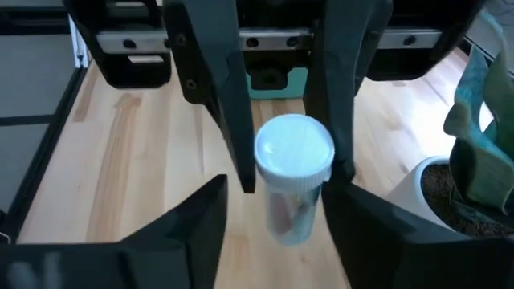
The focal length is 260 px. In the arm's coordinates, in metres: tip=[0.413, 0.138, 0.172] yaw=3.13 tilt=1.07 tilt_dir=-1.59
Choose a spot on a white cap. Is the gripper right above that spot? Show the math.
White cap: pixel (293, 144)
Going straight down, the gripper lands at: (280, 187)
Gap right in the picture ≈ 0.001 m
Gap up in the picture ≈ -0.003 m
Picture right, in the arm's axes = (cos(yaw), sin(yaw)) = (cos(3.13), sin(3.13)) = (-1.000, 0.012)
Picture up, in the arm's axes = (-sin(yaw), cos(yaw)) = (-0.012, -1.000)
Move = gap right × picture right + gap up × picture up = 0.001 × (-1.000, 0.012) + (-0.003) × (-0.012, -1.000) = (-0.001, 0.003) m
Goal = tip + move = (0.413, 0.138) + (-0.001, 0.003) = (0.412, 0.141) m
Length of the move = √((-0.001)² + 0.003²) = 0.003 m
Lined up (within 0.02 m)? 0.003 < 0.02, so yes
